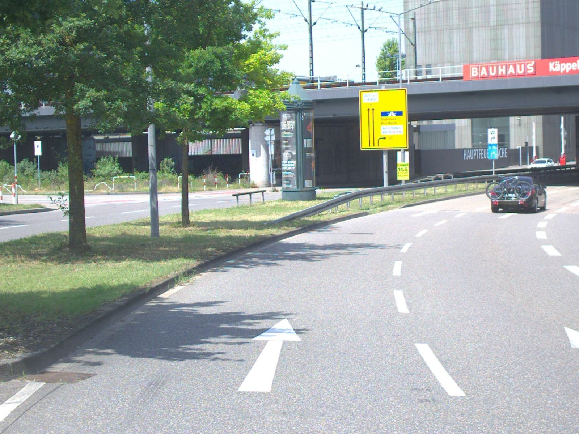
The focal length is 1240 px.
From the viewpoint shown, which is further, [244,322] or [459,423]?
[244,322]

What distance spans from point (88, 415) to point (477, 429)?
2.61 m

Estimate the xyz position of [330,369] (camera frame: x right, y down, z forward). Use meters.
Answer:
(0.35, 1.30, 10.68)

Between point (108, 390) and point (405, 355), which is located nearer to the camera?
point (108, 390)

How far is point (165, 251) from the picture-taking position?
2395 centimetres

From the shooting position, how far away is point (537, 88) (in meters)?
79.0

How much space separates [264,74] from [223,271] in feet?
44.8

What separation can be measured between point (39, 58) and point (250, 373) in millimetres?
10334

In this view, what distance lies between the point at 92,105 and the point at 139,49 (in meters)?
3.85

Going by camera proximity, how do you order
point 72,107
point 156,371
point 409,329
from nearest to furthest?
point 156,371 → point 409,329 → point 72,107

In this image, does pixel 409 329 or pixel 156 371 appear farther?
pixel 409 329

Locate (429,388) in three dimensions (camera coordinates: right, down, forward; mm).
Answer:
(1099, 1339, 9775)

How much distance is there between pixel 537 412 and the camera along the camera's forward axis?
879cm

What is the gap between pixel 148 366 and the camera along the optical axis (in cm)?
1072

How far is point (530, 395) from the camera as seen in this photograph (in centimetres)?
953

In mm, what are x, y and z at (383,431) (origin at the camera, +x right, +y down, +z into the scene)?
(608, 1375, 8012)

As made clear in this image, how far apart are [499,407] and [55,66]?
40.0 ft

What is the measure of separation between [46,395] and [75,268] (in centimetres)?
1124

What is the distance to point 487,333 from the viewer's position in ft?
44.3

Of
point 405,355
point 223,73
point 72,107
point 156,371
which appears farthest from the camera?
point 223,73

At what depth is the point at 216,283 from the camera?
18.9 meters

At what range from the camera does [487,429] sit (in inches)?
325

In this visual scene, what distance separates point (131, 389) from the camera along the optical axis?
958 centimetres
